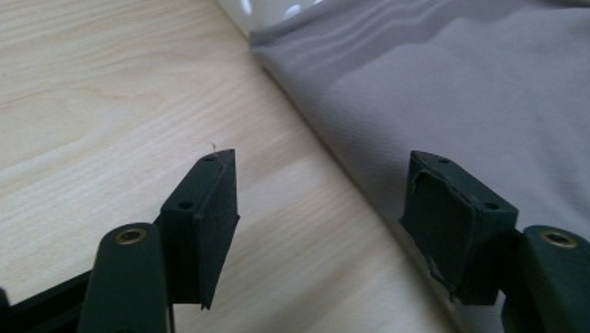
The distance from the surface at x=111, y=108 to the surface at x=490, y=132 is 16 cm.
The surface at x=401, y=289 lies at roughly 12 cm from the camera.
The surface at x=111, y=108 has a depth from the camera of 14 cm.
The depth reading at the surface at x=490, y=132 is 14 cm.
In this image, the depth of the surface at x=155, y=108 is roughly 14 cm.
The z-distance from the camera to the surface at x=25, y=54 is 14 cm.
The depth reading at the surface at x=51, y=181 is 12 cm.
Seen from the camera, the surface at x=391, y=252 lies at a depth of 12 cm.
